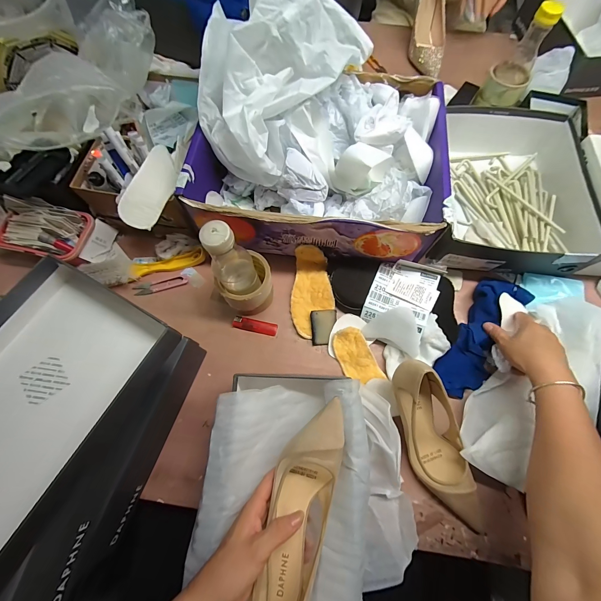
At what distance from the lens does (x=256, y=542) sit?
11.43 inches

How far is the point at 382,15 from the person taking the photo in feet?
3.015

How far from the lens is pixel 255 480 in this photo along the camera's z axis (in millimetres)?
359

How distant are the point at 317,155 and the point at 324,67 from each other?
116 millimetres

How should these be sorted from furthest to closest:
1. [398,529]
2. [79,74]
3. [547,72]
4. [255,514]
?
1. [547,72]
2. [79,74]
3. [398,529]
4. [255,514]

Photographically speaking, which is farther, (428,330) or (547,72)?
(547,72)

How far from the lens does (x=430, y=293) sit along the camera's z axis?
0.473 meters

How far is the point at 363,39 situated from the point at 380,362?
50.6 cm

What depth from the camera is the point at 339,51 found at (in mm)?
415

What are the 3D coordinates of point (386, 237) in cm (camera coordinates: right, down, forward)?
(13.2, -9.7, 43.8)

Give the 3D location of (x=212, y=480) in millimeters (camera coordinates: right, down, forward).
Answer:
(-104, 213, 337)

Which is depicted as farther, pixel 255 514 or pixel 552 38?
pixel 552 38

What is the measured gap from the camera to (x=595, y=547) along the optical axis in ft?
0.810

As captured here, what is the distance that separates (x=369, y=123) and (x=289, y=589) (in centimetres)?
61.2

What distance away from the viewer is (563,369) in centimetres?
36.6

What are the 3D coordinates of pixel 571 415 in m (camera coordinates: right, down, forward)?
(0.304, 0.129, 0.321)

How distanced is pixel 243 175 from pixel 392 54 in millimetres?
678

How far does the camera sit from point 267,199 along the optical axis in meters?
0.553

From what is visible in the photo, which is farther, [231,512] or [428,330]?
[428,330]

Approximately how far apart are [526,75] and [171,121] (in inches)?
29.49

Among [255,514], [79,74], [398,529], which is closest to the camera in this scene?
[255,514]

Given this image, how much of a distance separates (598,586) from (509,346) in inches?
9.98

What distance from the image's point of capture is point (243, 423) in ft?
1.185
